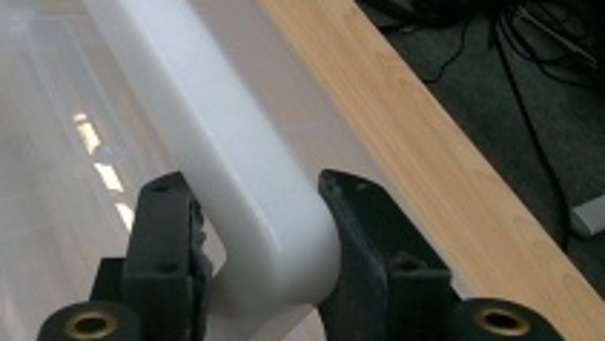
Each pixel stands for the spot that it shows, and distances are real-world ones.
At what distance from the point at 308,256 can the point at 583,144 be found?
1666mm

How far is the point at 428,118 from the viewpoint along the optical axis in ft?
1.609

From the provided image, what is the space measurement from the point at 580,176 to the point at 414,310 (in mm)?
1589

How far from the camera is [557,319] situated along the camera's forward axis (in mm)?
421

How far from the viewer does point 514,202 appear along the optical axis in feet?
1.542

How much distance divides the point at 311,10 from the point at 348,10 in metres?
0.035

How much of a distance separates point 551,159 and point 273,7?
1196 mm

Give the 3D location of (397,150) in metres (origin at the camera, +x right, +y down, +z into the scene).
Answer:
(0.065, -0.014, 0.461)

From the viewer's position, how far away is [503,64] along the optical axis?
66.49 inches

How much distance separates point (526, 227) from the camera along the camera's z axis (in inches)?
18.06

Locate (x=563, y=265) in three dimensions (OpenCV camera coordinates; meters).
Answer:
(0.173, 0.064, 0.451)

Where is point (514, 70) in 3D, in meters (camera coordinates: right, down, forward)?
(0.531, -0.256, 1.697)

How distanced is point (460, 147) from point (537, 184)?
106.9 centimetres

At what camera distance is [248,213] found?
0.289ft

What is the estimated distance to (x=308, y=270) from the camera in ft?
0.285

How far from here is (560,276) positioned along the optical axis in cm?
44.4

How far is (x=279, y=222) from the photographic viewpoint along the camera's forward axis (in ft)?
0.285

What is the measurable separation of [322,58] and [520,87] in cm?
128.9
